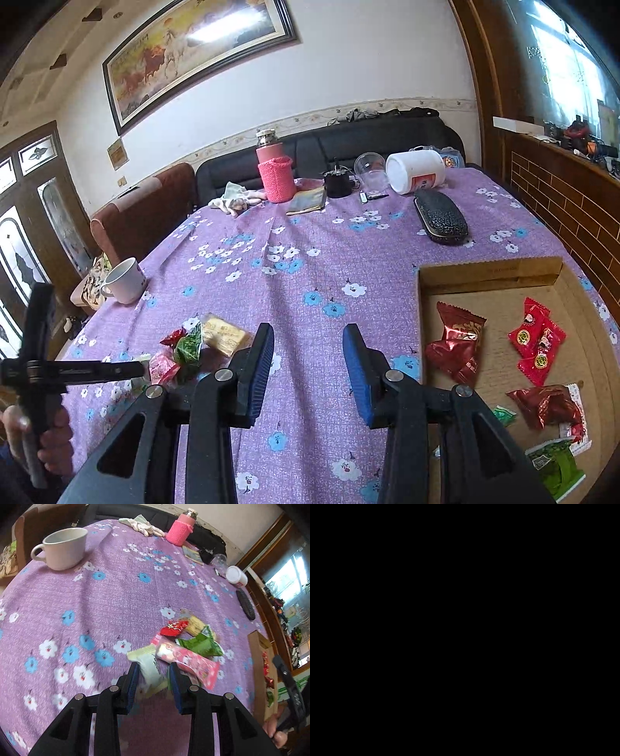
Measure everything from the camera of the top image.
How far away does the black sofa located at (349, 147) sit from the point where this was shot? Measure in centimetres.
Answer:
130.0 cm
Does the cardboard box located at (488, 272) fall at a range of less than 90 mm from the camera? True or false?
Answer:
false
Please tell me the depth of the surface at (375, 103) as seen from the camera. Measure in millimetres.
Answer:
1276 mm
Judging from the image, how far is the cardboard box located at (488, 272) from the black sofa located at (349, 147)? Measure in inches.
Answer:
52.2 in
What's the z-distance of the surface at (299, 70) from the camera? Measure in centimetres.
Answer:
121.2 cm
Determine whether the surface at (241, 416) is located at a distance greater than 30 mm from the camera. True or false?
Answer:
true
